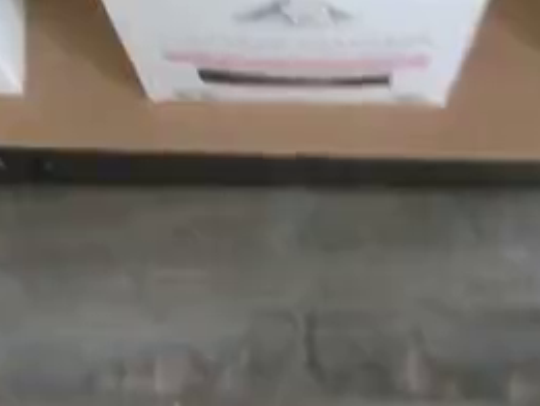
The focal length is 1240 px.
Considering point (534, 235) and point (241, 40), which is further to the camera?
point (534, 235)

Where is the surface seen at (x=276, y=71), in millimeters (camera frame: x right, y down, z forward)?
(2, -47, 458)

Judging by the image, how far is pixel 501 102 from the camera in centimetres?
50.7

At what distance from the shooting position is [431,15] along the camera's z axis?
15.78 inches

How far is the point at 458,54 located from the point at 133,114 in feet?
0.455

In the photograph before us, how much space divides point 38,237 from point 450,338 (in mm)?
193

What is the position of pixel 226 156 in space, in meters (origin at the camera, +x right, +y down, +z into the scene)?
(-0.020, -0.021, 0.568)

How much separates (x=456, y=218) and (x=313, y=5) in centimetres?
20.4

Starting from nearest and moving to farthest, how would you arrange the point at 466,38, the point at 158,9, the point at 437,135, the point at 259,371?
1. the point at 158,9
2. the point at 466,38
3. the point at 437,135
4. the point at 259,371

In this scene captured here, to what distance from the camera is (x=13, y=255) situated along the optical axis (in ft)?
1.866

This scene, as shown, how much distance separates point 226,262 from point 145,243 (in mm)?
38

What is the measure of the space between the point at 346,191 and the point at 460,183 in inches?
2.02

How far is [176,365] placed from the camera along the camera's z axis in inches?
21.88

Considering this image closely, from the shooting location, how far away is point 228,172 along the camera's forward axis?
1.875ft

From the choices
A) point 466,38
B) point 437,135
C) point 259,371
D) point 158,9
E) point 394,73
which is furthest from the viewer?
point 259,371

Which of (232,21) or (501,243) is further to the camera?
(501,243)

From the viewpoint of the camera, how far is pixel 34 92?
1.676ft

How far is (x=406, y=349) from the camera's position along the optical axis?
55.5 cm

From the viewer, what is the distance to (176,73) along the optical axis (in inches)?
18.48

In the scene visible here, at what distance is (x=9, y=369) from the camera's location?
1.828 feet

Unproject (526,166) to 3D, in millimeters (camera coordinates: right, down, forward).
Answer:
(115, -16, 567)

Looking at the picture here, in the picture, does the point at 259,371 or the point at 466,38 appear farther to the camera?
the point at 259,371

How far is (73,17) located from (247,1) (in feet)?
0.488
